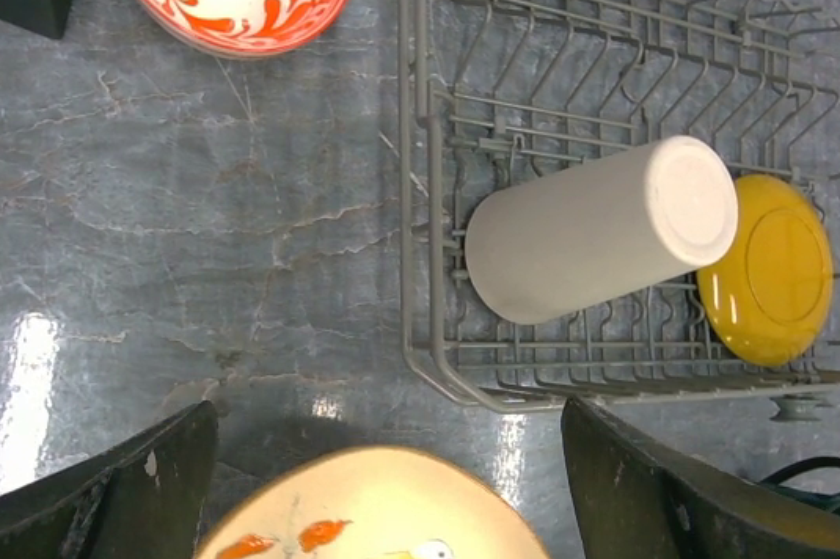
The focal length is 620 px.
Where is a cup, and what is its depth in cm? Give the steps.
Position in the image: (583, 236)
Edges: (470, 273), (733, 185)
Apparent size = √((733 − 470)² + (273 − 185)²) = 277 px
Actual size ≈ 14.4 cm
Distance from the camera = focal length × actual size / apparent size = 620 × 14.4 / 277 = 32.2 cm
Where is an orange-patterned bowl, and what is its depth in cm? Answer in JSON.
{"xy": [226, 5], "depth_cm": 31.8}
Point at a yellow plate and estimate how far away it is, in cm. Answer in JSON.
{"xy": [768, 291], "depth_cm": 45.9}
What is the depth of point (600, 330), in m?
0.432
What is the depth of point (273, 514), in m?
0.309
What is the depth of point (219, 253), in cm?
33.0
